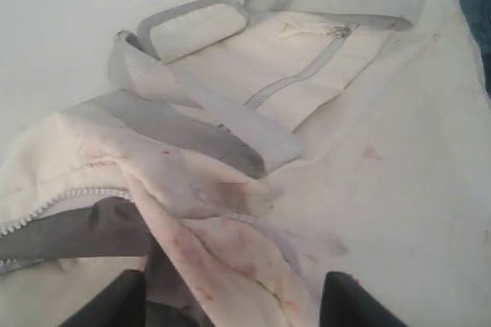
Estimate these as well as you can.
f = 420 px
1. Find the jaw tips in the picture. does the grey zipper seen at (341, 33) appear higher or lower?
higher
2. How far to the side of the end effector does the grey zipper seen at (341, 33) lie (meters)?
right: 0.107 m
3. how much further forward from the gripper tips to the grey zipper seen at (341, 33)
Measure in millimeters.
343 mm
